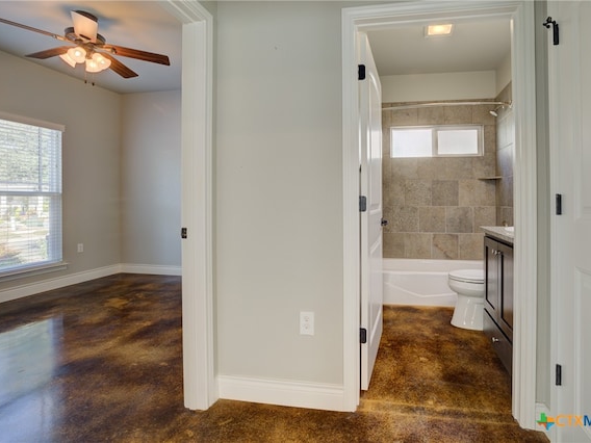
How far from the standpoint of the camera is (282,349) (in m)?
1.87

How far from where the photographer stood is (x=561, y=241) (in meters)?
1.48

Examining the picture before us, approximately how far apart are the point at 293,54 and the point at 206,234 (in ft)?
3.35

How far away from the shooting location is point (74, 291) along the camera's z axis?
4.19m

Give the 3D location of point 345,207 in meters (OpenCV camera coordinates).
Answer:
(0.25, -0.07, 1.76)

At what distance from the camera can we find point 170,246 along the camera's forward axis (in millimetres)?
5128

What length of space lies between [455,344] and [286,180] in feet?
6.07

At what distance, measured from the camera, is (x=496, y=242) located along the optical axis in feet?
7.75

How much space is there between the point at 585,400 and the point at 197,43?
2.25 m

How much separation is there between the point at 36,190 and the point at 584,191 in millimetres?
4971

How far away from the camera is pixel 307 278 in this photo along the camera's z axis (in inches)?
72.1

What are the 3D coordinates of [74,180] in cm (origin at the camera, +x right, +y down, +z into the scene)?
(-287, -53, 458)

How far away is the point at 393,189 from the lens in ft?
14.2

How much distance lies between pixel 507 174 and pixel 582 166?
269cm

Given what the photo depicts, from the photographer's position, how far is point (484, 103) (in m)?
3.90

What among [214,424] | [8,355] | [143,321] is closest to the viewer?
[214,424]

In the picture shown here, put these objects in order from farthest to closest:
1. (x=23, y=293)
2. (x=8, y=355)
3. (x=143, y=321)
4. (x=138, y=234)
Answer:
(x=138, y=234) → (x=23, y=293) → (x=143, y=321) → (x=8, y=355)

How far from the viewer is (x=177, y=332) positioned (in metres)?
2.88

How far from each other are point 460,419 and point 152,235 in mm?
4593

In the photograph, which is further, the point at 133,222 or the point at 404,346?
the point at 133,222

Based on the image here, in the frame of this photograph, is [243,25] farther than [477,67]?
No

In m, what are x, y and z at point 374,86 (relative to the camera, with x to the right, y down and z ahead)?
(0.50, -0.86, 2.27)
